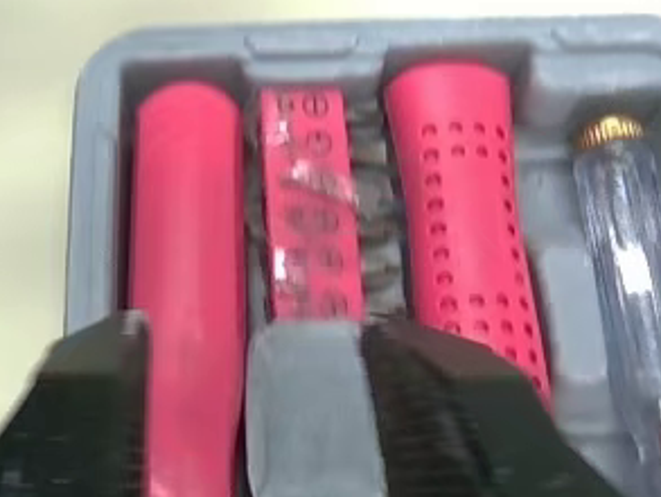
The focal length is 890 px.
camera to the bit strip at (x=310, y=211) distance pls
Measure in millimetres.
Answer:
164 millimeters
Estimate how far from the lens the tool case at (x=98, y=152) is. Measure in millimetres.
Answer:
166 millimeters
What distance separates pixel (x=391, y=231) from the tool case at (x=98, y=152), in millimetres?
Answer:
58 millimeters
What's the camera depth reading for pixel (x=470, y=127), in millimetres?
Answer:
169 millimeters
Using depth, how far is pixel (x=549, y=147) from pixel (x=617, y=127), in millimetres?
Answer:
13 millimeters
